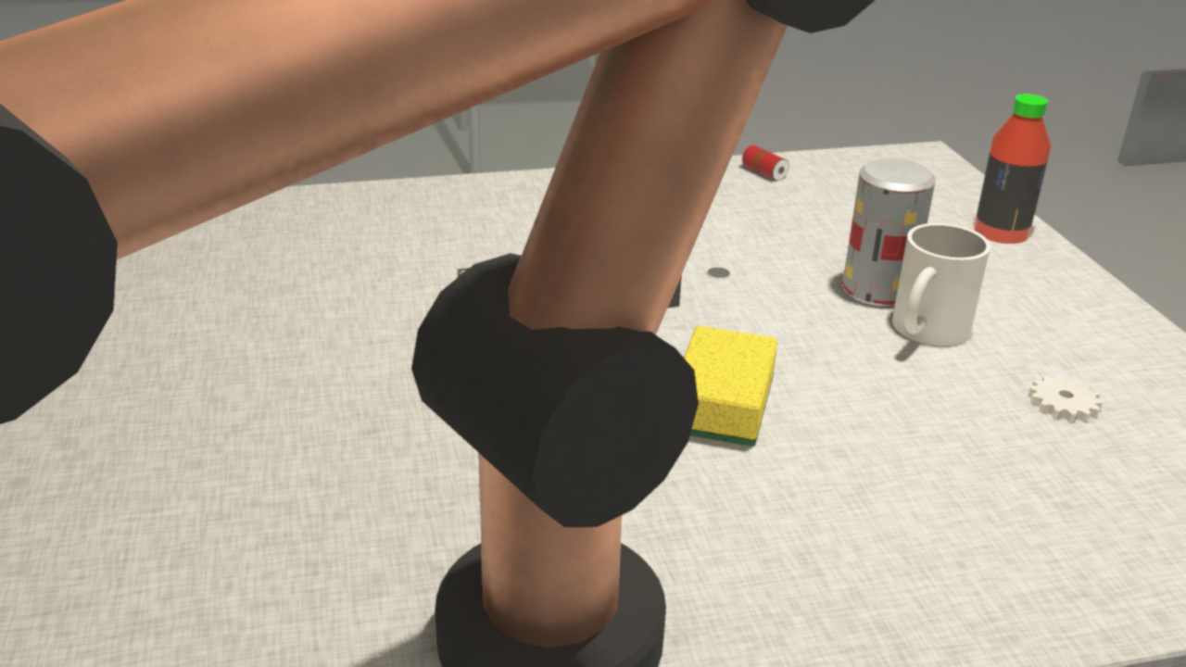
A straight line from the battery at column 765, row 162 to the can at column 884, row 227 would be 30 cm long.
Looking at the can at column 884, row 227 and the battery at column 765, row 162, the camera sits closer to the can.
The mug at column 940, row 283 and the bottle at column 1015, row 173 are 24 cm apart.
